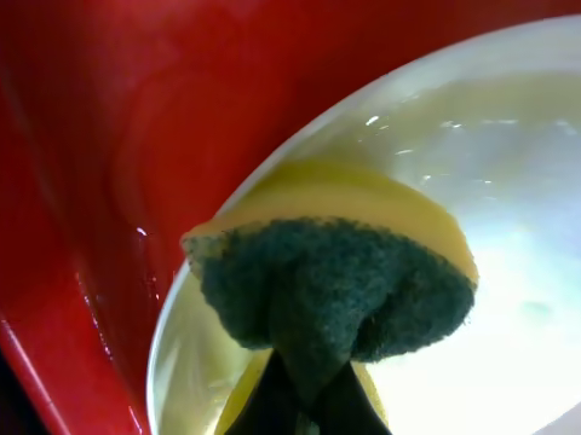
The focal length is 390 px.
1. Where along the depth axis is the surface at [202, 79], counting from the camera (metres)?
0.081
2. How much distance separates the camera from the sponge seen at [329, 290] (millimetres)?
77
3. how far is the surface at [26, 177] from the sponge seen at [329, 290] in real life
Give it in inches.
2.7
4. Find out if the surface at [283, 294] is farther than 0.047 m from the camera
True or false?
true
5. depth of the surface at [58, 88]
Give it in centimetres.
7.9
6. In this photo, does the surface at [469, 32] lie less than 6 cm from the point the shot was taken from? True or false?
false
